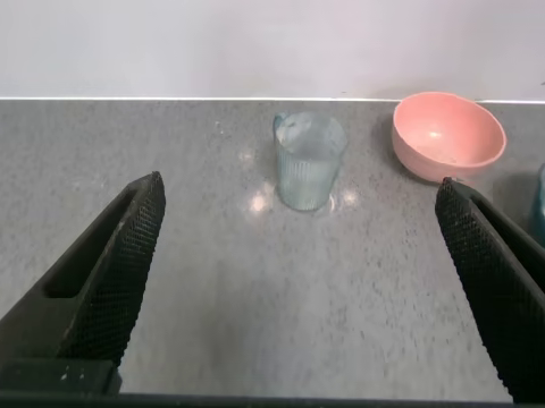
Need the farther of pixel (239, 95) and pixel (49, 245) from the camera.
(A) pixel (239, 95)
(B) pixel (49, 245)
A
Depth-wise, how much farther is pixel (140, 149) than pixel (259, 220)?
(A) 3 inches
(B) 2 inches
A
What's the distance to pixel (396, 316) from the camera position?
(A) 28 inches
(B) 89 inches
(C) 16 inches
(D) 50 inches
C
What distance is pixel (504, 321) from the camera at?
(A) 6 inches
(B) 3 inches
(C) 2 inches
B
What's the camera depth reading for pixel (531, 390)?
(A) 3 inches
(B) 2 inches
A
